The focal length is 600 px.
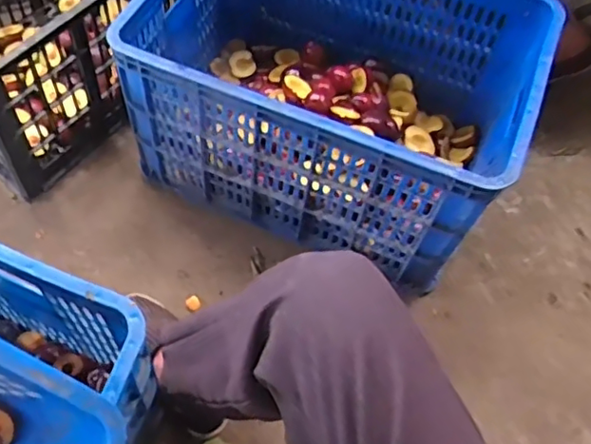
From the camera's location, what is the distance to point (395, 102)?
103.7 centimetres

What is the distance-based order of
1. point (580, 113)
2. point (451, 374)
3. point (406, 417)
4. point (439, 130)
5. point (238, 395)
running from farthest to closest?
point (580, 113), point (439, 130), point (451, 374), point (238, 395), point (406, 417)

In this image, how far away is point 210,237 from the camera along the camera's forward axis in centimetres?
98.4

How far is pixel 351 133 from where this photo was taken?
2.345 ft

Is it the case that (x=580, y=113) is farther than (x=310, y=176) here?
Yes

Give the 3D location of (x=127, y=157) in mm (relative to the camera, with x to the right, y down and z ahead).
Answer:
(-303, -117, 1050)

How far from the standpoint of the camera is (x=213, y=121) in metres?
0.815

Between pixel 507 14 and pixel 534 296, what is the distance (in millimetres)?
431

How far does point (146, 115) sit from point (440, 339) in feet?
1.799

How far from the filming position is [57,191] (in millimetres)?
1003

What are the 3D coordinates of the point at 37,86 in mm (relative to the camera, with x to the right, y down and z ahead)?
(-384, -201, 851)

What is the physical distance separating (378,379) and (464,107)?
0.756 meters

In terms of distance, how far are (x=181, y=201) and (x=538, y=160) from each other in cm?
63.2

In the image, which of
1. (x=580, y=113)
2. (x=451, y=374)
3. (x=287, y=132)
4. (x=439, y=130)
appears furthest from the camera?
(x=580, y=113)

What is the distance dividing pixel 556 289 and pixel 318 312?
663 millimetres

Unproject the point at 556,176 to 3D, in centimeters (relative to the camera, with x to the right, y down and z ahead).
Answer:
(44.9, -8.1, 108.6)

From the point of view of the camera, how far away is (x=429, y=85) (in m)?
1.076

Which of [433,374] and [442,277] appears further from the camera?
[442,277]

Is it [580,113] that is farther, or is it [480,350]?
[580,113]

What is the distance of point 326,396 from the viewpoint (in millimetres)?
448

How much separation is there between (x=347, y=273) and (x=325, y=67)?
2.253ft

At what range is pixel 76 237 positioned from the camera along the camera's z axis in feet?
3.139

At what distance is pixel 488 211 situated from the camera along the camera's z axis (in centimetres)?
105.4
